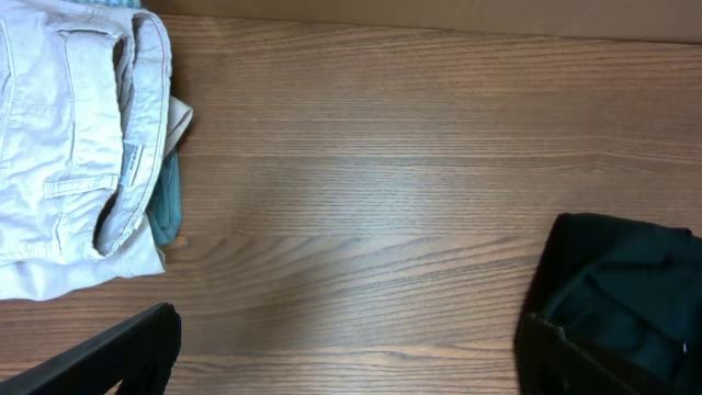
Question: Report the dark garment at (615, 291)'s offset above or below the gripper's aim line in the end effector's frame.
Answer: 182mm down

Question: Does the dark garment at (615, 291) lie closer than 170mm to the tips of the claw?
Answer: no

